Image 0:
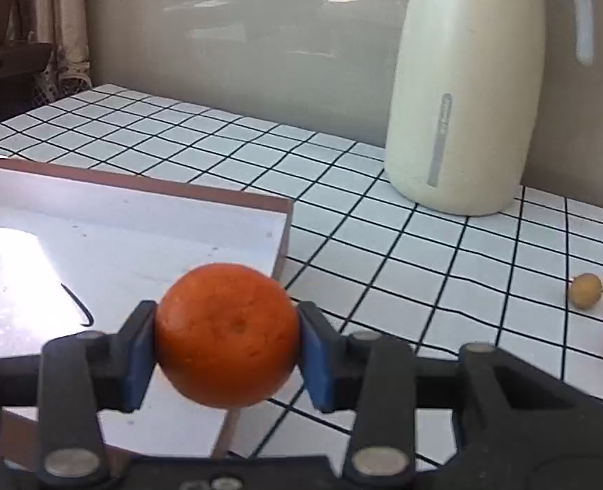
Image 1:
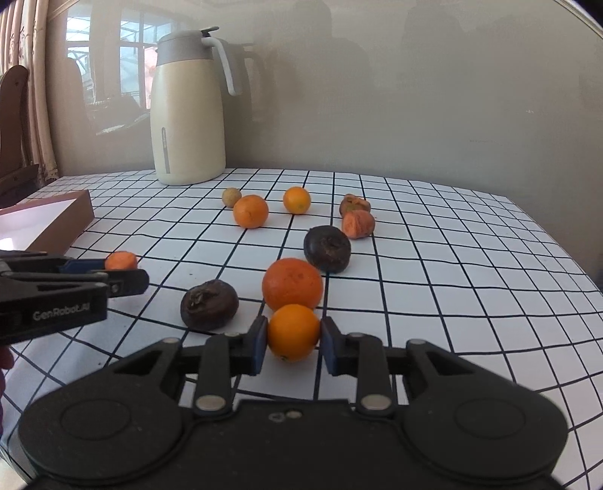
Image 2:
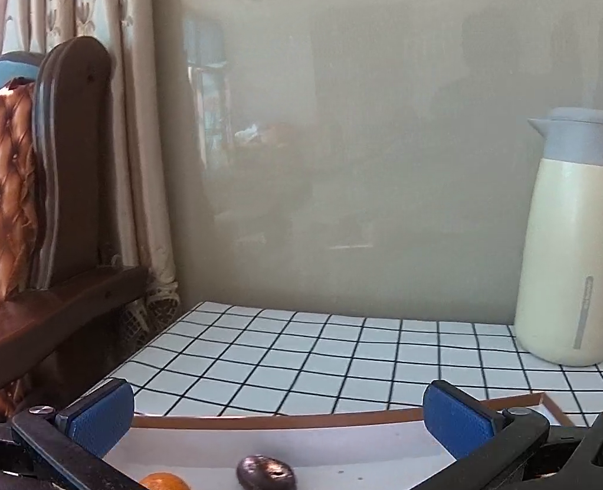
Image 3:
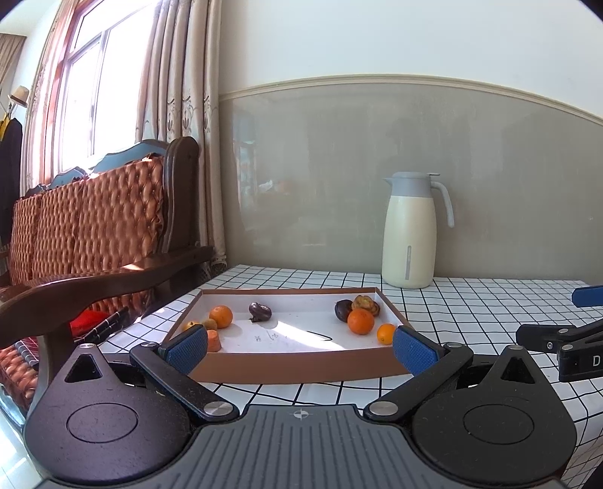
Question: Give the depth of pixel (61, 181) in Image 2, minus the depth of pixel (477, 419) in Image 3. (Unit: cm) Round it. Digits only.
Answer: 44

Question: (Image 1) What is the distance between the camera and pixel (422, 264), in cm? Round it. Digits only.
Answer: 26

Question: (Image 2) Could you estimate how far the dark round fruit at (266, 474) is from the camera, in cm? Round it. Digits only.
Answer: 25

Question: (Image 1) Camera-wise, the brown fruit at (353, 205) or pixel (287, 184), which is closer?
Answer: brown fruit at (353, 205)

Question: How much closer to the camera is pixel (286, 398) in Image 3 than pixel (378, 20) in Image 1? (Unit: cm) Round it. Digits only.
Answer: 6

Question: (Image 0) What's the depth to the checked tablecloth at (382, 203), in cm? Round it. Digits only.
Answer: 45

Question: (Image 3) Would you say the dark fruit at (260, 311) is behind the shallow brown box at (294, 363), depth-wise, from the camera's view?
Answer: yes

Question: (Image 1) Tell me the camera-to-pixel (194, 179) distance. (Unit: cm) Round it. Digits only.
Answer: 44

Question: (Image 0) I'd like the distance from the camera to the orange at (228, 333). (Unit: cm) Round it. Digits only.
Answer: 12

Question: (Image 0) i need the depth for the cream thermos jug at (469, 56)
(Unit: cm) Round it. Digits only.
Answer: 37

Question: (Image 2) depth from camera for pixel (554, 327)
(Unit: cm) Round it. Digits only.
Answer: 40

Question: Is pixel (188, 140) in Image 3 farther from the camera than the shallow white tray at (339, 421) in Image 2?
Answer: yes

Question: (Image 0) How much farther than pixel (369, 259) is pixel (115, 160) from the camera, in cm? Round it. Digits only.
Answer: 10

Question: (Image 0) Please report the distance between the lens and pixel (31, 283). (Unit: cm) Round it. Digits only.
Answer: 31

